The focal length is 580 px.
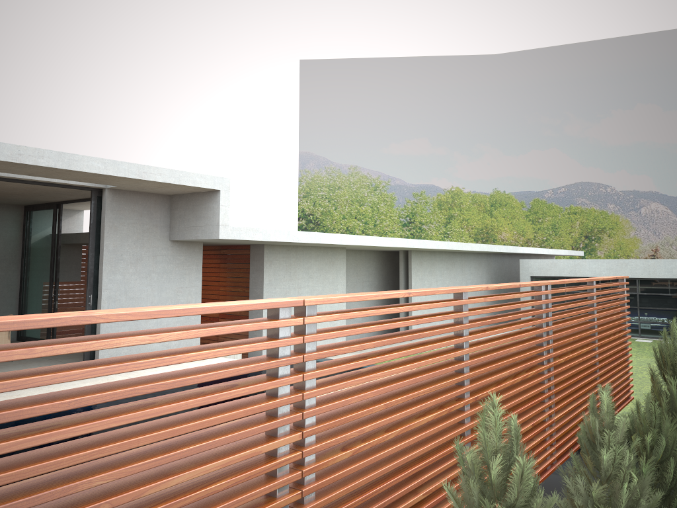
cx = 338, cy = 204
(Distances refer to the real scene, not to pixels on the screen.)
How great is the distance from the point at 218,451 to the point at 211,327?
54 centimetres

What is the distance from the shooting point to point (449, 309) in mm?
21548

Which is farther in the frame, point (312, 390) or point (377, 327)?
point (377, 327)

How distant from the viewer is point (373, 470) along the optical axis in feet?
10.3

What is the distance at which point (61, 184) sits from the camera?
406 inches

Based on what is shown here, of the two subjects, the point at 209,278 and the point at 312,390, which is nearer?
the point at 312,390

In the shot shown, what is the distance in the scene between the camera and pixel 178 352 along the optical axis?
2221 millimetres

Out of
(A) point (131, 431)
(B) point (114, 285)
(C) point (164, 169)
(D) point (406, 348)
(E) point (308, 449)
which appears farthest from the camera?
(B) point (114, 285)

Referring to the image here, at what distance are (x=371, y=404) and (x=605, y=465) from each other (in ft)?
5.85

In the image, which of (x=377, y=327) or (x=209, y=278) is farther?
(x=209, y=278)

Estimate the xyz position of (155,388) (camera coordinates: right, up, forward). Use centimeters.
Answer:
(-65, -65, 206)

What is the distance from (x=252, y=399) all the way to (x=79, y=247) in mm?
14304

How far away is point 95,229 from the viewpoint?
1078 centimetres

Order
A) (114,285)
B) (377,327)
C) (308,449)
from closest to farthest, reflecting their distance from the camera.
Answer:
(308,449) < (377,327) < (114,285)

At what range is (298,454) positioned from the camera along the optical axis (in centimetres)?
264

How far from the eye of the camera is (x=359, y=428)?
3026 millimetres

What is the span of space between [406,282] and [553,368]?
14.2 metres

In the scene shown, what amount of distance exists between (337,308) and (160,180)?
7618mm

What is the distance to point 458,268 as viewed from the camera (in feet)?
73.3

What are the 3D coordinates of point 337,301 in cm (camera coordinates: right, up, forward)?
(0, -48, 293)

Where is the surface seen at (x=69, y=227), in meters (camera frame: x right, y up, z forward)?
(-6.97, -0.58, 15.15)

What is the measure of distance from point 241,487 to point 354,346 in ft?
2.87

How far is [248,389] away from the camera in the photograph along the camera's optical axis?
7.92 ft
